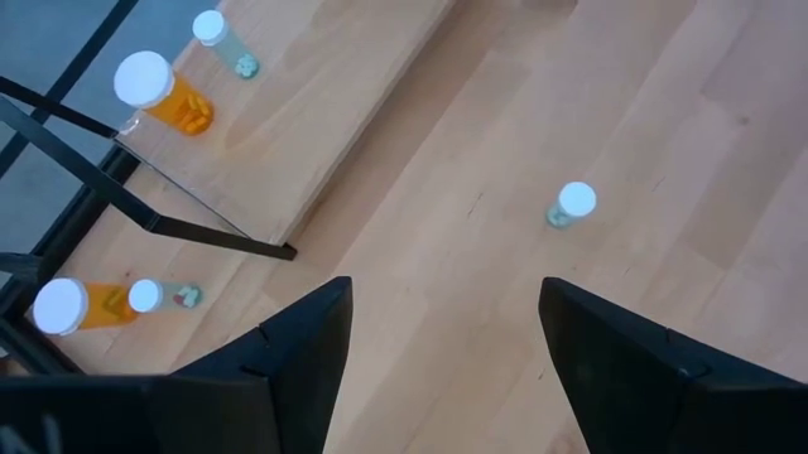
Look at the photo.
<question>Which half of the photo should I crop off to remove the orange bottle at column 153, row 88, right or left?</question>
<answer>left</answer>
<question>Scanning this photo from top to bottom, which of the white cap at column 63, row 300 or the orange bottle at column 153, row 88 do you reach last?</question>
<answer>the white cap</answer>
